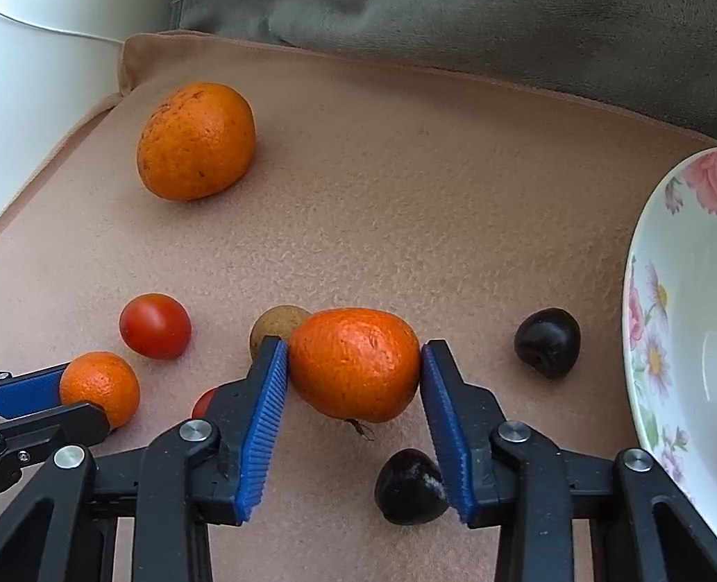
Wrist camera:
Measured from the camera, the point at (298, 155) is 22.9 cm away.
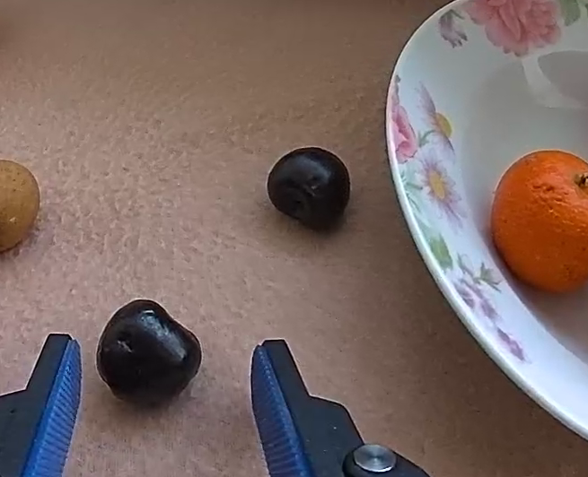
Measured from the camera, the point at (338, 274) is 15.5 cm away.
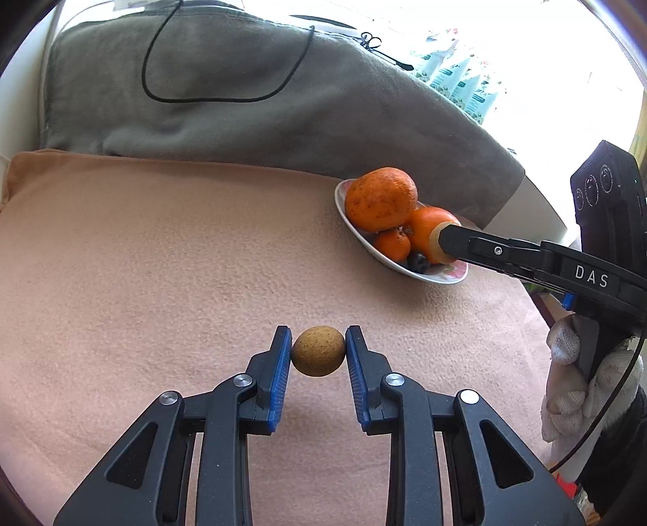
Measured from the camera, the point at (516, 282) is 36.9 cm away.
